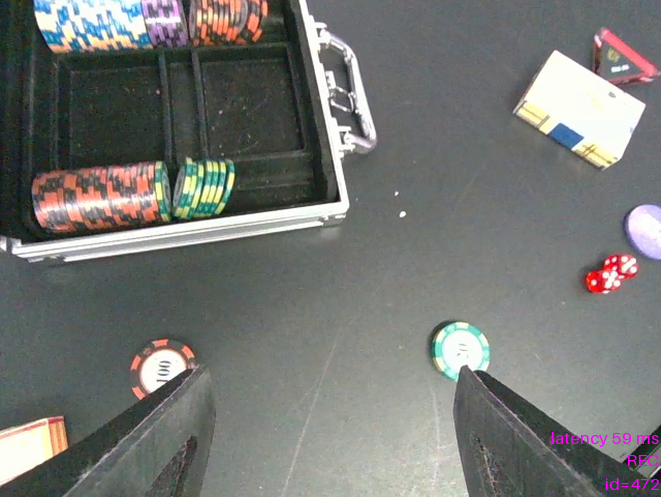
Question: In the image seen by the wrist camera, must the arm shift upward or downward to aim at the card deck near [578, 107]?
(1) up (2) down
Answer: 1

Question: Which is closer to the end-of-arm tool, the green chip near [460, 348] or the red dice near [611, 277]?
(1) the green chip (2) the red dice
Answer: 1

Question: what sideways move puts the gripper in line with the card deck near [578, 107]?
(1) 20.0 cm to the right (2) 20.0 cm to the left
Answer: 1

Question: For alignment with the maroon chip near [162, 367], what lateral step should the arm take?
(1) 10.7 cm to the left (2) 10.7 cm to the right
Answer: 1

